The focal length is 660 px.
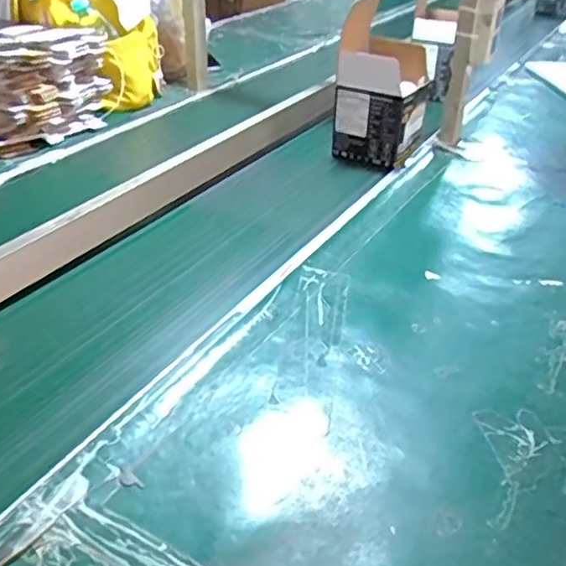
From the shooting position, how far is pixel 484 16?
1095mm

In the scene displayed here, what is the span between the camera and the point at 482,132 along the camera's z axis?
4.188ft

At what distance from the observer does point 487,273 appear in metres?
0.862

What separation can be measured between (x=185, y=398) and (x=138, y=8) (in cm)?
102.7

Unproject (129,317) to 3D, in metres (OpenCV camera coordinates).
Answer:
(-0.177, 0.040, 0.760)

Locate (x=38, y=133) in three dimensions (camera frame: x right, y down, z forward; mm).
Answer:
(-437, -267, 1170)

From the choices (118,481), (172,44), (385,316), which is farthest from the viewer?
(172,44)

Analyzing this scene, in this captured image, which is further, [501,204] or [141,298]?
[501,204]

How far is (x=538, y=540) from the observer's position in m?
0.522

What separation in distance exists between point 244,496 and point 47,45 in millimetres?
950

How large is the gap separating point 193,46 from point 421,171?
26.18 inches

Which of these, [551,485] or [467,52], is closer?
[551,485]

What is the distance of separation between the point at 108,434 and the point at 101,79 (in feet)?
2.927

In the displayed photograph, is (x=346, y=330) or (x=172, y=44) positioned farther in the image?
(x=172, y=44)

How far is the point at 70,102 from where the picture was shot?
1221 mm

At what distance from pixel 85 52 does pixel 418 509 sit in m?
1.042

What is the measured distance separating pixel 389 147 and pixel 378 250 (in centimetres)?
32.0

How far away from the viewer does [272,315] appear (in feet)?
2.482

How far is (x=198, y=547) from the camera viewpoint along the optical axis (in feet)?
1.637

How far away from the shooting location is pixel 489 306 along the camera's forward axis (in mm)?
784

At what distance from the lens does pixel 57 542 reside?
50.0 cm

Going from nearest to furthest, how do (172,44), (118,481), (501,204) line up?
(118,481)
(501,204)
(172,44)

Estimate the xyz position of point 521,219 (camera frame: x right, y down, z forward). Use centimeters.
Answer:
(36.2, -9.7, 99.4)
